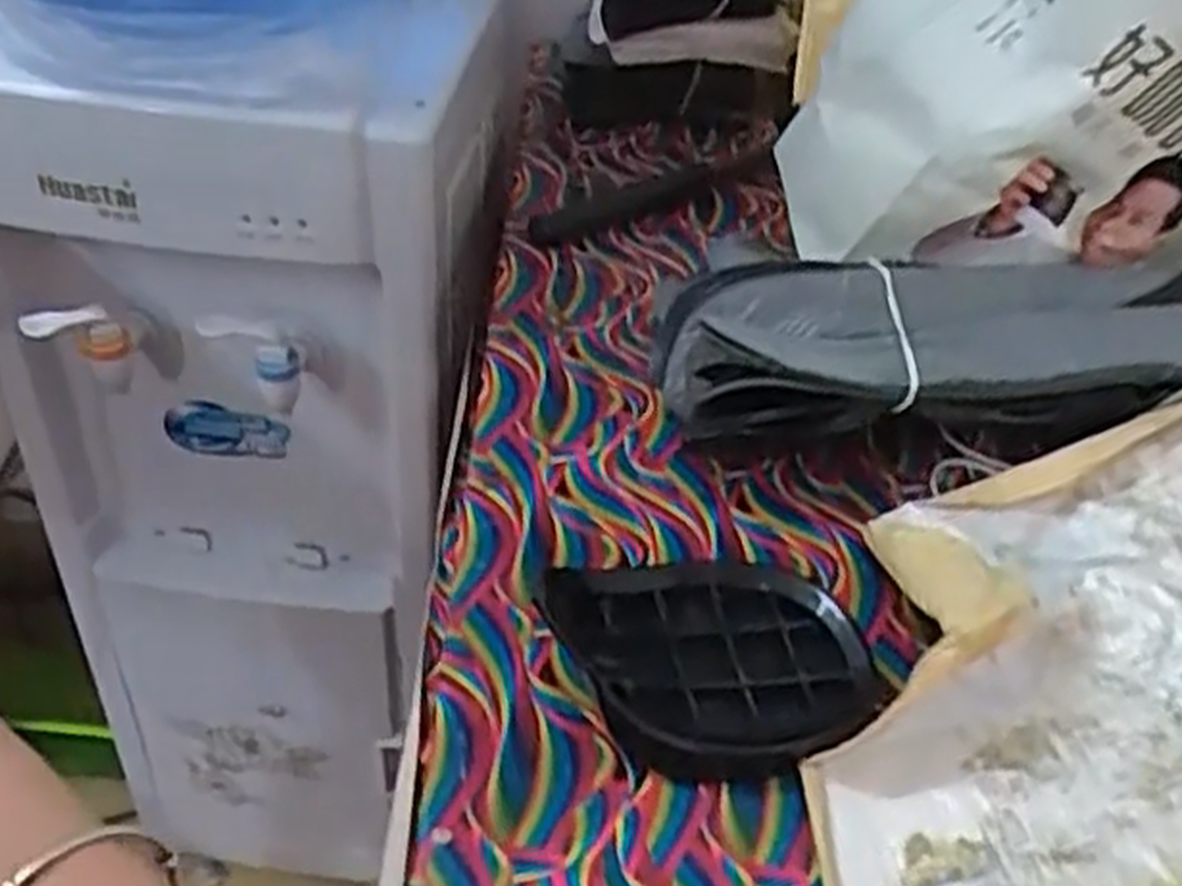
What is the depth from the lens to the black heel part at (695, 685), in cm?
44.6
